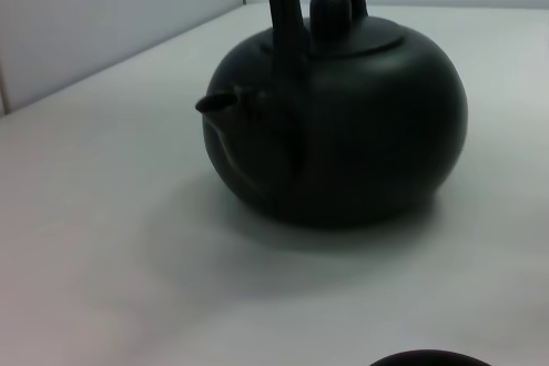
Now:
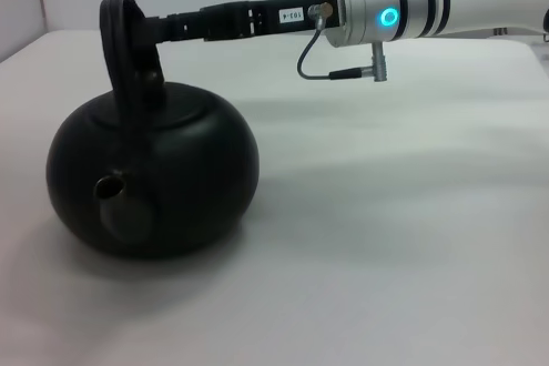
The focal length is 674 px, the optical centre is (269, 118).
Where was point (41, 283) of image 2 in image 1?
[188, 234]
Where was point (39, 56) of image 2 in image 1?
[232, 26]
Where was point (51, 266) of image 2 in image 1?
[202, 219]
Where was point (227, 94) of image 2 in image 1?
hidden
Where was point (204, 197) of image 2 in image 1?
[383, 147]
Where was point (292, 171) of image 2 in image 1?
[504, 148]
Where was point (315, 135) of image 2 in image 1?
[538, 112]
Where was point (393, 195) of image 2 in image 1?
out of view
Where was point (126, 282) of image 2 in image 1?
[282, 246]
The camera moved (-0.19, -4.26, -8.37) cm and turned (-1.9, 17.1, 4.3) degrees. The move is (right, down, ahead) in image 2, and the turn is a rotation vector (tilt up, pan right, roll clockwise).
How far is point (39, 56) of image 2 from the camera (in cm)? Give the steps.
In image 1: (232, 26)
Lens distortion: small
Without the rotation = (232, 26) rotated by (1.9, -17.1, -4.3) degrees = (11, 7)
Parallax in y = 7 - 56 = -49 px
Pixels from centre = 7 - 118 = -111 px
Depth = (focal length * move down - pixels from centre * move ahead) / parallax = (674 * (-4.26) - (-111) * (-8.37)) / (-49) = (-2871.24 - 929.07) / (-49) = -3800.31 / (-49) = 77.6 cm
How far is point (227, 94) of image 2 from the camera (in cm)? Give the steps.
In image 1: hidden, so can't triangulate
Depth: about 66.3 cm
